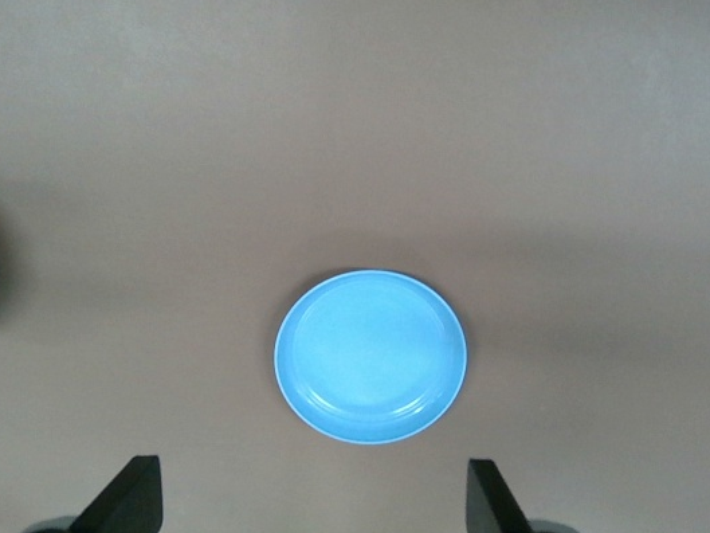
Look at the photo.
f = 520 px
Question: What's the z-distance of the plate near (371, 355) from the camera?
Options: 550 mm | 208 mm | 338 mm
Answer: 550 mm

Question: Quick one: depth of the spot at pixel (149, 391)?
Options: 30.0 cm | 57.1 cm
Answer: 57.1 cm

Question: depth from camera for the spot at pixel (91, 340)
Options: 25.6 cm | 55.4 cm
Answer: 55.4 cm

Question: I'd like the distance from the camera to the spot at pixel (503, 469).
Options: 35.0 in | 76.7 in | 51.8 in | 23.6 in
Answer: 23.6 in

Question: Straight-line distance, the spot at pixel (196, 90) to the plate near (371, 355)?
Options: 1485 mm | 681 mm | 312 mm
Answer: 312 mm

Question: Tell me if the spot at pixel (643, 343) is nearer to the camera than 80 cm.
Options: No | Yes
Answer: Yes

